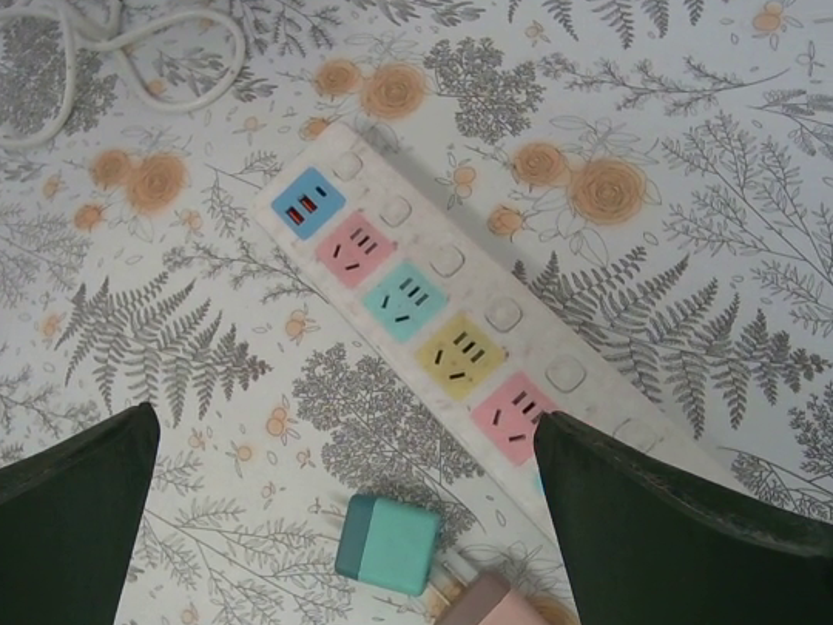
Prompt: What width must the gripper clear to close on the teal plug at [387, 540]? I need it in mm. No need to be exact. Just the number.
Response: 46

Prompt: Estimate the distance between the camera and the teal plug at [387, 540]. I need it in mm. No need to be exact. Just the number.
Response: 297

